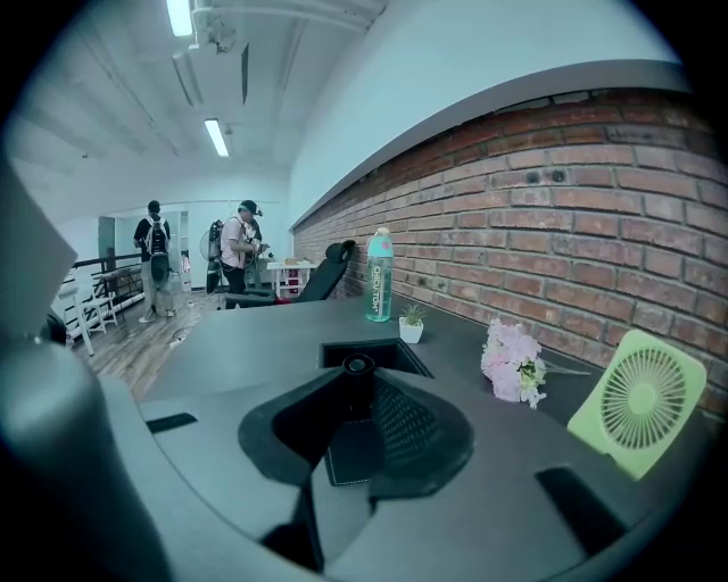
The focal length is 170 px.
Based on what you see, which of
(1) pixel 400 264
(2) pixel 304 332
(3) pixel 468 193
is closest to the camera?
(2) pixel 304 332

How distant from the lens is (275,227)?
3901mm

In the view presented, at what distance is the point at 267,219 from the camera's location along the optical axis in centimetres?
376.2

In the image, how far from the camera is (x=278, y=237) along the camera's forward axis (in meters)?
3.977

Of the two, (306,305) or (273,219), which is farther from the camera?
(273,219)

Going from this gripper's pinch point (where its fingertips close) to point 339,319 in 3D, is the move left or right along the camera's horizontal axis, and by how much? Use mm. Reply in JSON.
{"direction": "left", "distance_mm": 68}

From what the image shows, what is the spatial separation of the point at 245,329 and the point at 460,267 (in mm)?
714

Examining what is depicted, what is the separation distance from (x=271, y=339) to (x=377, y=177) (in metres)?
1.014

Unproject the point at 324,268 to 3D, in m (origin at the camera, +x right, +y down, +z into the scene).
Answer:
(-0.297, -0.142, 1.290)

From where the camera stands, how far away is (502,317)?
0.436 meters

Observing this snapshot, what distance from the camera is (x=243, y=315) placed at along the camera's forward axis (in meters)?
0.511

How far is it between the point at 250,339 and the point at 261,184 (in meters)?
4.626

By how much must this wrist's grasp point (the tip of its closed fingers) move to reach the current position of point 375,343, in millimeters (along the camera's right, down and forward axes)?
(20, 4, 61)

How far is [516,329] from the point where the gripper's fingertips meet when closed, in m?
0.308

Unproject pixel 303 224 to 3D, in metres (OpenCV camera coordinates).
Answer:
(-1.129, -1.179, 3.010)

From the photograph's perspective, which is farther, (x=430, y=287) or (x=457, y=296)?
(x=430, y=287)

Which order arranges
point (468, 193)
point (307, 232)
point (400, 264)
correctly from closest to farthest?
point (468, 193), point (400, 264), point (307, 232)

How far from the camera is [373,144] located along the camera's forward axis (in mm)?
696

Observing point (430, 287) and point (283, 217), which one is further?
point (283, 217)

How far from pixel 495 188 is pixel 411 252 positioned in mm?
429

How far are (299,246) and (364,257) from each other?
2677 mm

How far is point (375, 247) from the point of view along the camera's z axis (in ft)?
1.570

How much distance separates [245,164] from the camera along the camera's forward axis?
312.2cm

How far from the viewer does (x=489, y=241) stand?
1.495 ft

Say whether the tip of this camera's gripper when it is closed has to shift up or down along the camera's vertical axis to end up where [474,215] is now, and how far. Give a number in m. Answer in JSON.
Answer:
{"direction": "up", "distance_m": 0.291}

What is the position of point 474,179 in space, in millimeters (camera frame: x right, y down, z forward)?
(372, -363, 458)

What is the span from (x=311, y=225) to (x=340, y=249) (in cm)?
163.4
